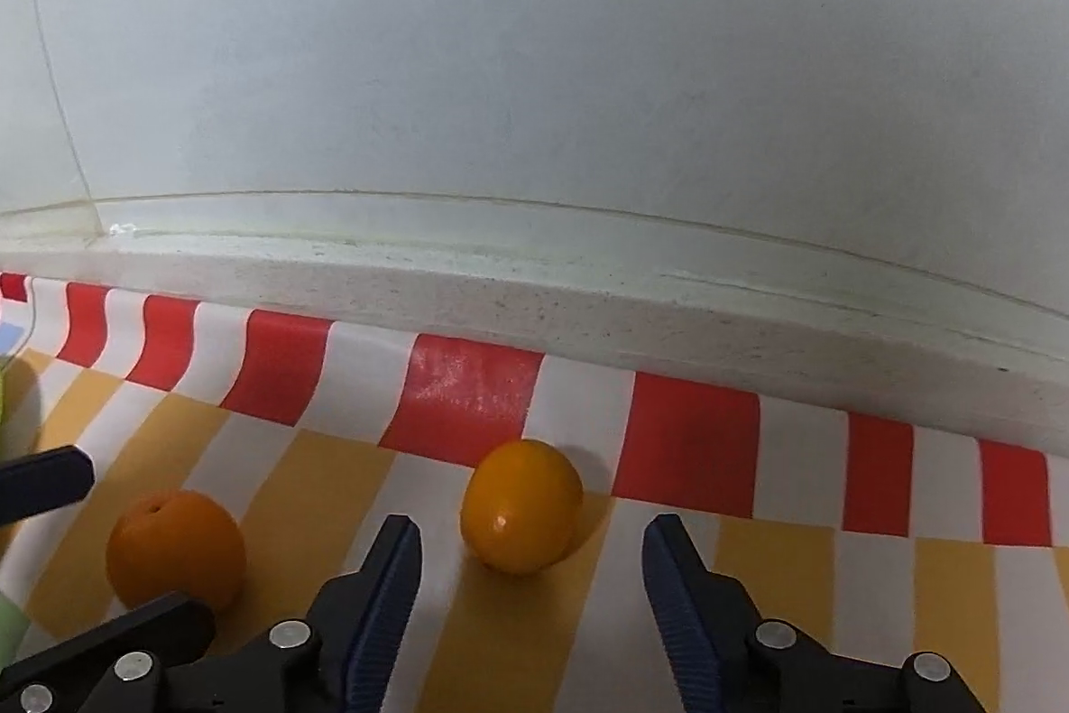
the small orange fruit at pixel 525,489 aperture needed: 30 mm
